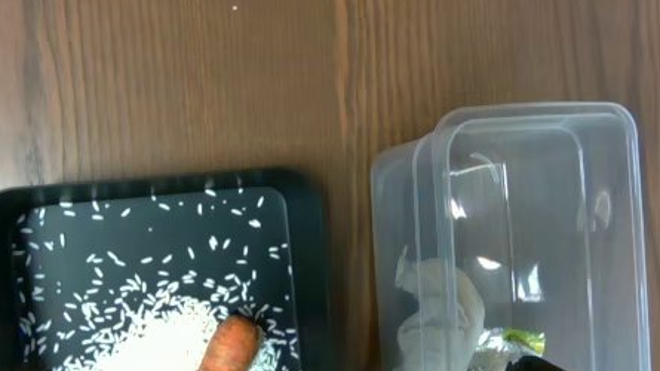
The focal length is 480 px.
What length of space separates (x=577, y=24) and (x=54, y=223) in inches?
16.35

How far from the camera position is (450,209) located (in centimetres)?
25.2

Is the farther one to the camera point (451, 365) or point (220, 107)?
point (220, 107)

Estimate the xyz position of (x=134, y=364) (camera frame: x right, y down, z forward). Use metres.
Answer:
(-0.119, 0.109, 0.276)

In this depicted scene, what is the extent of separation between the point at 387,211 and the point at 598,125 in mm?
130

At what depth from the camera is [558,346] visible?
1.136 ft

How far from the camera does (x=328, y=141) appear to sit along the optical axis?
0.332 metres

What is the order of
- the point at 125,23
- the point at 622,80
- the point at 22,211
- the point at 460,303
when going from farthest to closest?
the point at 622,80 → the point at 460,303 → the point at 125,23 → the point at 22,211

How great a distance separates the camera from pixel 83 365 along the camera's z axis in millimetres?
266

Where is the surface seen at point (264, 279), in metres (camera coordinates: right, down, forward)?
(-0.043, 0.062, 0.309)

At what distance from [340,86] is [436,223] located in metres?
0.129

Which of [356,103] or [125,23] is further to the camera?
[356,103]

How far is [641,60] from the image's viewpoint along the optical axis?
437 mm

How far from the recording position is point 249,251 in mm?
307

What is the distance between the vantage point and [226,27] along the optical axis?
0.308 metres

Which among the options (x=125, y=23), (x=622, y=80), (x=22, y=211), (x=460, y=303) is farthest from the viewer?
(x=622, y=80)

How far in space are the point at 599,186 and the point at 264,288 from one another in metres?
0.217

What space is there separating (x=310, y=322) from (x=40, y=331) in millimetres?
164

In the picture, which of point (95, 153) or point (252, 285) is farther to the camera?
point (252, 285)

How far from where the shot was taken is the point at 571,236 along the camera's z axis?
0.332m

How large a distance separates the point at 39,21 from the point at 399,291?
0.277 metres

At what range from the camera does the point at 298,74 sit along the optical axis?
0.326 meters

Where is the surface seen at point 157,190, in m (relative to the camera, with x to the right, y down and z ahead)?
(-0.104, 0.003, 0.282)
